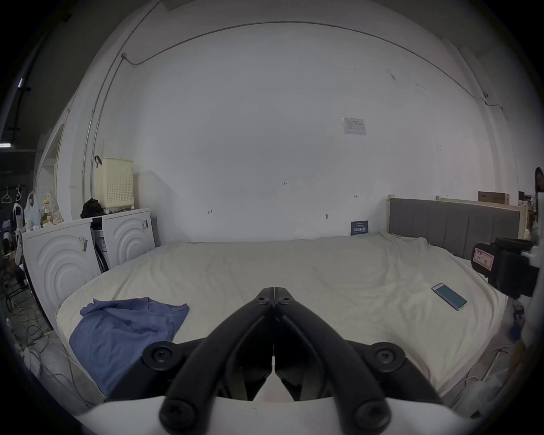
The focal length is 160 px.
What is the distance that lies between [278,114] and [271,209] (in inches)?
32.45

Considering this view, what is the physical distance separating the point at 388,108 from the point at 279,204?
151.6 centimetres

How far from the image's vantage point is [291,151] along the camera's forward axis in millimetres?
1235

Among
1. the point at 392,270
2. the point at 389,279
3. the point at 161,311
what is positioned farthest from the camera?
the point at 392,270

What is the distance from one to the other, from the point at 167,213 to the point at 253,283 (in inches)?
48.39

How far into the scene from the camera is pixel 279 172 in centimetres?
126.0

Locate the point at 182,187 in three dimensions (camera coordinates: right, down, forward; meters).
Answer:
(-0.825, -0.278, 1.310)

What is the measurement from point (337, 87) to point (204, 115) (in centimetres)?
128.0

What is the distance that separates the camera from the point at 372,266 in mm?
649

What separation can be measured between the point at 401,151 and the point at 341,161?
2.299 feet

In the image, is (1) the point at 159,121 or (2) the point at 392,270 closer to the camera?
(2) the point at 392,270

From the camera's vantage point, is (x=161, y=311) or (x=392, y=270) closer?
(x=161, y=311)

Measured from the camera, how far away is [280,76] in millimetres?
1133

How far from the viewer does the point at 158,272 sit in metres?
0.684

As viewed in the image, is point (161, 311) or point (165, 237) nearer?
point (161, 311)

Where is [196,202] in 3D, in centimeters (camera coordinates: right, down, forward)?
(-67.2, -14.1, 131.9)

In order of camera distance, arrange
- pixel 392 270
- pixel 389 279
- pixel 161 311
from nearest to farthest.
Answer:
pixel 161 311
pixel 389 279
pixel 392 270

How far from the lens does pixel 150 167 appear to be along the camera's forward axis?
51.17 inches

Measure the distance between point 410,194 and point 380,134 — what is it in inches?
25.93

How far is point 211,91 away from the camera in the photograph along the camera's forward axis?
117.3 cm

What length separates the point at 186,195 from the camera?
1.317 metres

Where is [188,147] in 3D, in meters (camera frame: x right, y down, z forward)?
(-0.767, -0.641, 1.260)

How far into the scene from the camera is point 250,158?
1.256 m
